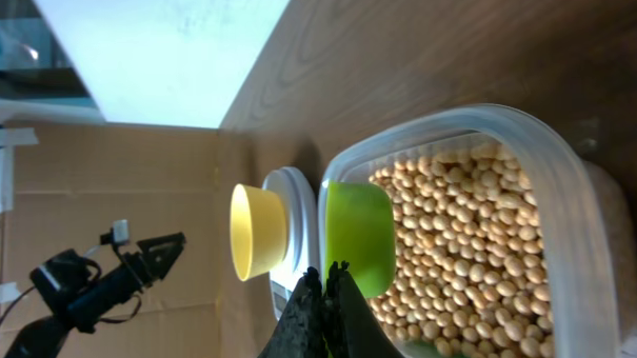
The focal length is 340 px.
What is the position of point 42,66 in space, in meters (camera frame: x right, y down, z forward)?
(-0.807, -0.328, 0.985)

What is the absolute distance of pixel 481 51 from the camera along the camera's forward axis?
202mm

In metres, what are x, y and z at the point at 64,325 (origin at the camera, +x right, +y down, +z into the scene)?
(-0.404, 0.234, 0.534)

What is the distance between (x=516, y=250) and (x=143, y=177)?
1161 mm

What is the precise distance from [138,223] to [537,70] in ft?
3.804

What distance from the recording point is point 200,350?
1.126m

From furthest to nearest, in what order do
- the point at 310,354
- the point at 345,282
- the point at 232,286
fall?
the point at 232,286
the point at 345,282
the point at 310,354

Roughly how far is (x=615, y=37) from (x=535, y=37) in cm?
3.6

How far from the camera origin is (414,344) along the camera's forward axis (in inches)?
6.64

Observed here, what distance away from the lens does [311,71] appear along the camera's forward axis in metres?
0.439

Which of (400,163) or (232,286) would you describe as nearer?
(400,163)

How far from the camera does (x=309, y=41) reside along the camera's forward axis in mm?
448

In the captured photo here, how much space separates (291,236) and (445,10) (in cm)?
27.4

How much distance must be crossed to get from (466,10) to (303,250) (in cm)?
28.5

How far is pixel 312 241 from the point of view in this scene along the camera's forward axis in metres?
0.393

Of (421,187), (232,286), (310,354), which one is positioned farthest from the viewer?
(232,286)

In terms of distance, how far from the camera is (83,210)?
1.029 meters

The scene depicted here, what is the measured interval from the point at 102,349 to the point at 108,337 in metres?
0.035

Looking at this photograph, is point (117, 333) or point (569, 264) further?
point (117, 333)

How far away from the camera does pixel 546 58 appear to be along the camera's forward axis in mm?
167

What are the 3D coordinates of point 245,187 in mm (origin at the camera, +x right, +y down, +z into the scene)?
(-87, 11, 408)

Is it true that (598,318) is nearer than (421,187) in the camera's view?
Yes

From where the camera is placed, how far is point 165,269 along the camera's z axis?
60.0cm
